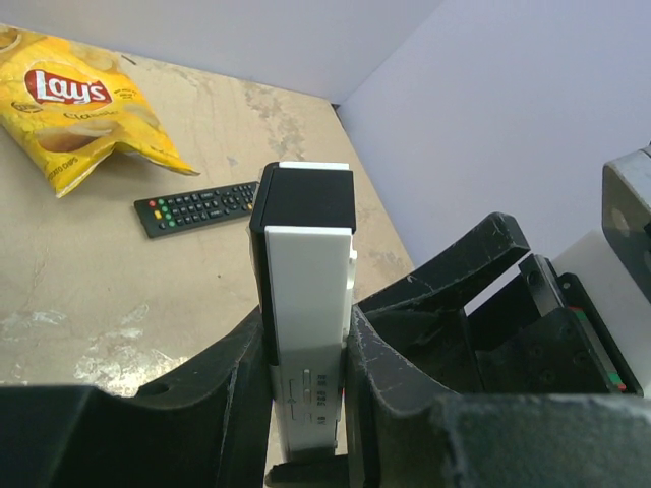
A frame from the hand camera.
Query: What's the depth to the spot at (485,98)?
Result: It's roughly 0.718 meters from the lens.
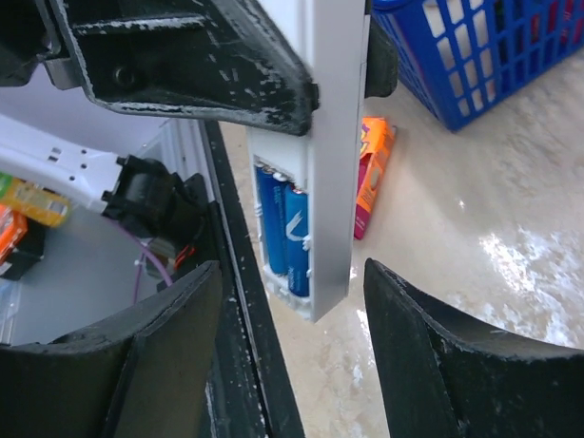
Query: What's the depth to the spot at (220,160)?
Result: It's roughly 0.611 meters from the lens.
